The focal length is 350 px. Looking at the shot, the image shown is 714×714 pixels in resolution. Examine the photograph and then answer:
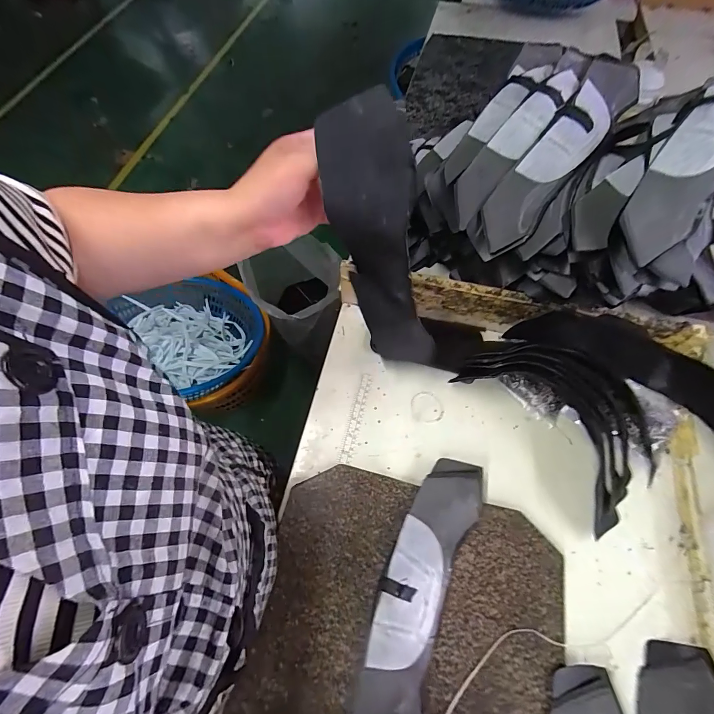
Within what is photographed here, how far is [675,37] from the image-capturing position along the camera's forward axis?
3.472ft

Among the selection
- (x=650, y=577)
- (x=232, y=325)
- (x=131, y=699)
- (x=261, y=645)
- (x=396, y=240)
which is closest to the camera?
(x=131, y=699)

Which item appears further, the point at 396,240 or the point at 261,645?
the point at 261,645

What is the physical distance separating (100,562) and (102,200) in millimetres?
293

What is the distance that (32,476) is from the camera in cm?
15.7

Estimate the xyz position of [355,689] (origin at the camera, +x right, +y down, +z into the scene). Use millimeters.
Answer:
(-1, 348, 368)

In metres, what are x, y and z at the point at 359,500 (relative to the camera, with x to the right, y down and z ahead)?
(0.003, 0.184, 0.452)

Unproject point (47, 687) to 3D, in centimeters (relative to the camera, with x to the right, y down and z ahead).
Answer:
(-12.5, 13.3, 14.2)

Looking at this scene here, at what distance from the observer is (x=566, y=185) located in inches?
18.04

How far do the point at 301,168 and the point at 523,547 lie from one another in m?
0.474

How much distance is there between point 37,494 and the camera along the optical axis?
157 millimetres

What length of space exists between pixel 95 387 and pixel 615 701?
0.549 metres

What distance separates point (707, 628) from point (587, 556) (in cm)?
13.5

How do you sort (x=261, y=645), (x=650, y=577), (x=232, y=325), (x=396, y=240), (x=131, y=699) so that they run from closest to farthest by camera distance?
1. (x=131, y=699)
2. (x=396, y=240)
3. (x=261, y=645)
4. (x=650, y=577)
5. (x=232, y=325)

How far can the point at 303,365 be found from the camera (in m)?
1.200

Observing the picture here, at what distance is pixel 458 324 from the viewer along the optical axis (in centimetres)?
59.0

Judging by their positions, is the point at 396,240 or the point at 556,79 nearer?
the point at 396,240

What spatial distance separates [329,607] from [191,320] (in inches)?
40.98

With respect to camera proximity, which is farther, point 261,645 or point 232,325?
point 232,325

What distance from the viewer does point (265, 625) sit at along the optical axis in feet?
1.293

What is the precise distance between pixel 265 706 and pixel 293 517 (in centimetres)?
17.8

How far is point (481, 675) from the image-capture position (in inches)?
14.72

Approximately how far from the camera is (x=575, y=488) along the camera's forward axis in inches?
18.67
